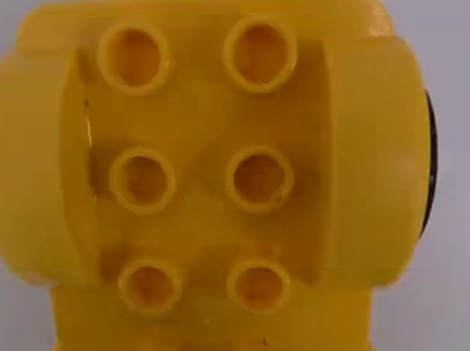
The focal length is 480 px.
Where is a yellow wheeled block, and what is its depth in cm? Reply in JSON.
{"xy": [205, 230], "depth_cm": 7.1}
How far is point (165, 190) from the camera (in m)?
0.07
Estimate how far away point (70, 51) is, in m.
0.07
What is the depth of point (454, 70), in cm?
11.1
